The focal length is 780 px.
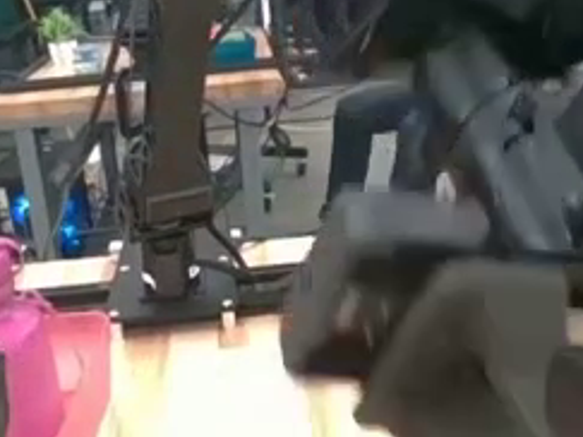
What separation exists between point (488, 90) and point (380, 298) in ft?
0.353

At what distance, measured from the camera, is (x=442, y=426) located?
18.5cm

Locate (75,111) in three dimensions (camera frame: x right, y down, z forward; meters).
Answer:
(-0.540, -0.265, 1.907)

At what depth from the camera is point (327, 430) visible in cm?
56.9

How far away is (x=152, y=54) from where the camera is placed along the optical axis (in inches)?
22.48

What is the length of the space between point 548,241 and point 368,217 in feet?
0.205

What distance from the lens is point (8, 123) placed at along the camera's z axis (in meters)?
1.907

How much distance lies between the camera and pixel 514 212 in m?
0.216

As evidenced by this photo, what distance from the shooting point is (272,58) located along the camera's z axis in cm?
202.1

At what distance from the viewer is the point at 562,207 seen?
0.207 meters

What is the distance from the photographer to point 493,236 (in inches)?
6.87

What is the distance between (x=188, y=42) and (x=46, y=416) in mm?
283

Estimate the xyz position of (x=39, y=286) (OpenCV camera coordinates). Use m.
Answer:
(-0.268, 0.073, 0.803)

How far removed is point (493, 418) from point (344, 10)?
0.167m

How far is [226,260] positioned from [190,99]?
0.216 meters

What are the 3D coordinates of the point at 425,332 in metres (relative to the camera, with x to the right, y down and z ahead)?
(0.028, 0.024, 0.167)

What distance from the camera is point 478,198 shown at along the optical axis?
23.2 centimetres
